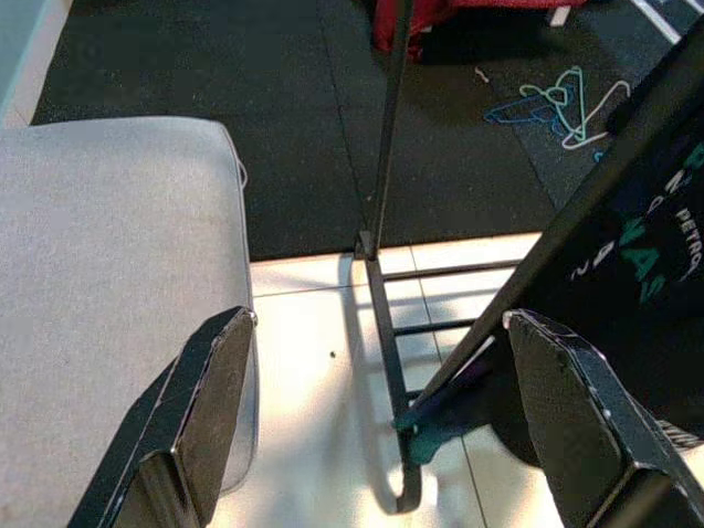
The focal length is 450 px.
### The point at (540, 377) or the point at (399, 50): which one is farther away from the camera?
the point at (399, 50)

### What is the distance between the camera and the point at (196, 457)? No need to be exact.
0.07 metres

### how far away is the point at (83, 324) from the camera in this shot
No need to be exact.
0.48 metres

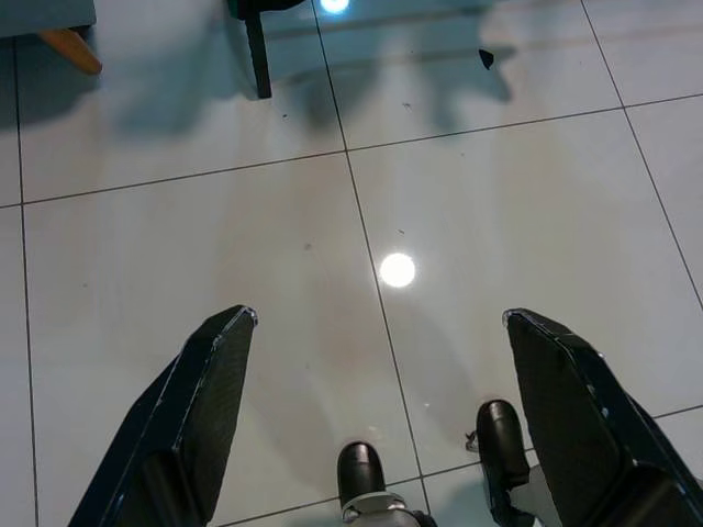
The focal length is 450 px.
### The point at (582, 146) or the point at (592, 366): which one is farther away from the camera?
the point at (582, 146)

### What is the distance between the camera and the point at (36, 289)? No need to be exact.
0.73 metres

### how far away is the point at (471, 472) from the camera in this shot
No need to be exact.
0.69 metres

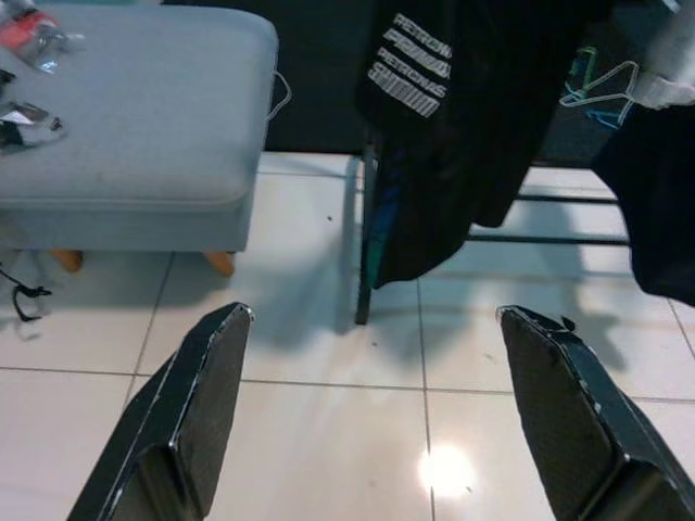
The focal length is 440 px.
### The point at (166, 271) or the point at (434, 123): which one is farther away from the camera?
the point at (166, 271)

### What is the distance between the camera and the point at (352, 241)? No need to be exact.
1.07 metres

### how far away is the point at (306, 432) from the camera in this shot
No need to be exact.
0.82 metres

